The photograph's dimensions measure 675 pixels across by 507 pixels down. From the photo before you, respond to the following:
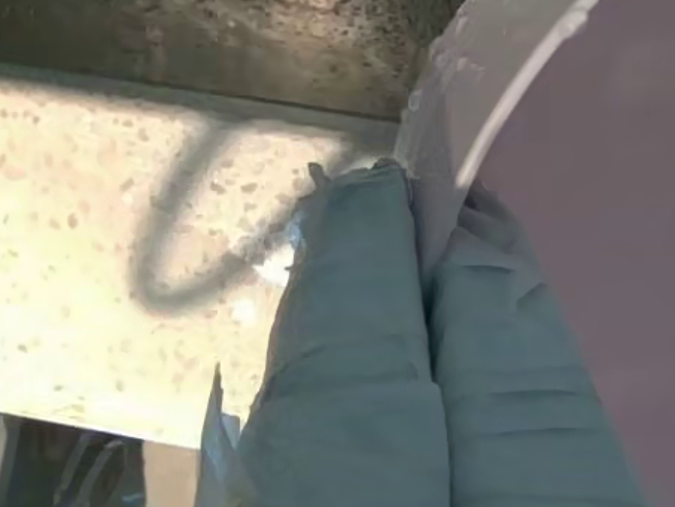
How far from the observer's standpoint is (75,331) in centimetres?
26.1

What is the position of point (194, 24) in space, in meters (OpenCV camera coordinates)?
(-0.044, -0.069, 0.290)

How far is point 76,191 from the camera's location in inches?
9.57

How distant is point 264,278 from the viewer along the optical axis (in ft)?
0.809

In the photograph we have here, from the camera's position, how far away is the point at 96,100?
9.22 inches

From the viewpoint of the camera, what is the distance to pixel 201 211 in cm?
24.1

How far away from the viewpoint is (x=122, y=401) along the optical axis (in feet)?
0.881

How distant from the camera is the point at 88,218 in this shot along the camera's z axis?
0.246m

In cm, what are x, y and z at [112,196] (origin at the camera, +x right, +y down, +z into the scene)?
(-5.7, -1.5, 24.3)

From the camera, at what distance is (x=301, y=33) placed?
0.296m

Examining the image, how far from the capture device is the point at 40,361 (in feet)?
0.872
